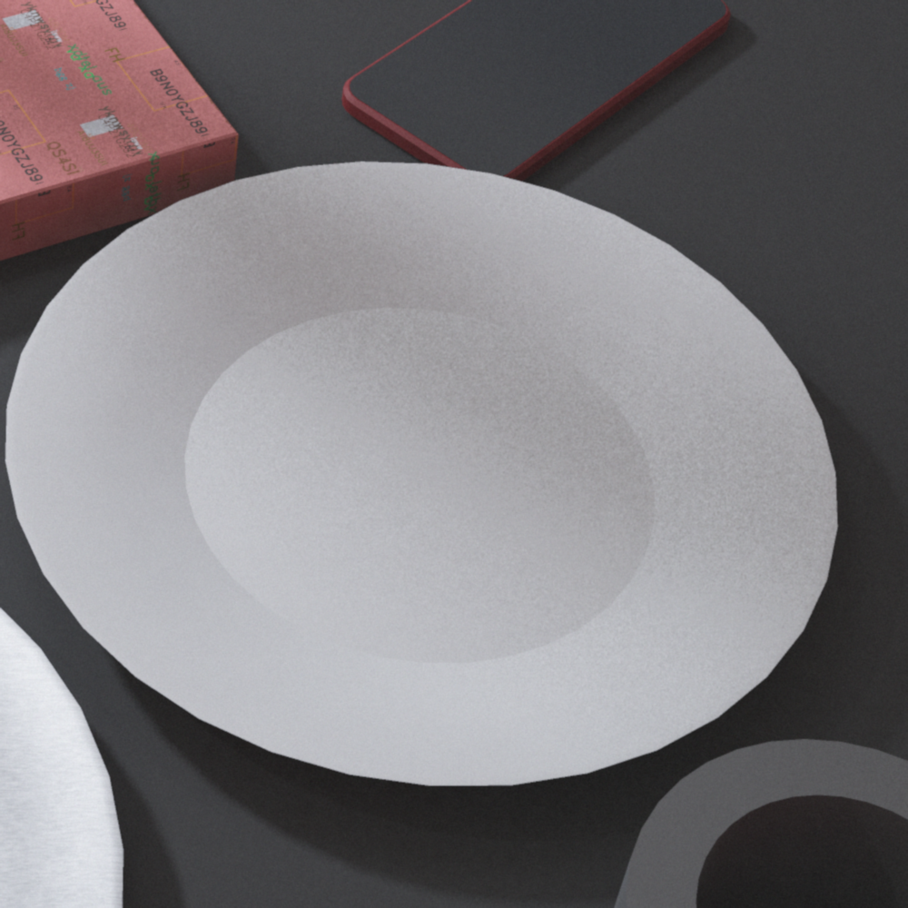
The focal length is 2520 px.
The actual distance between the spot at pixel (278, 301) and the plate at (421, 474) is close to 82 mm.
The image puts the phone at (524, 76) at a depth of 897 mm.
The plate at (421, 474) appears at a camera distance of 768 mm.
In camera coordinates, the spot at pixel (278, 301) has a depth of 806 mm.
